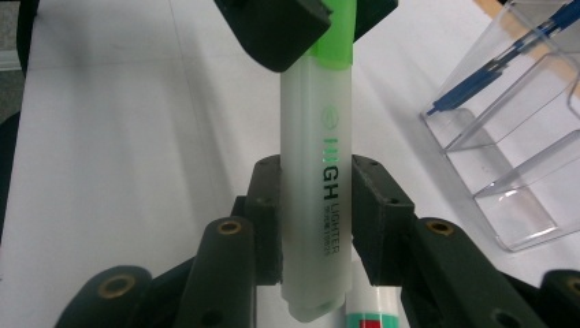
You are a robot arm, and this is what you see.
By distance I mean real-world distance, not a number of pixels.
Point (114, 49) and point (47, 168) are 4.4 inches apart.
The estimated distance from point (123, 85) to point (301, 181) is 7.8 inches.
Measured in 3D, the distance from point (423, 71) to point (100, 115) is 11.2 inches.
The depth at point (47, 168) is 6.9 inches.
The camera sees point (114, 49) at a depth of 9.3 inches.
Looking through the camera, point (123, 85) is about 8.6 inches away.
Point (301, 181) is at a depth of 3.2 inches.
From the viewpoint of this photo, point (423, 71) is 11.6 inches away.
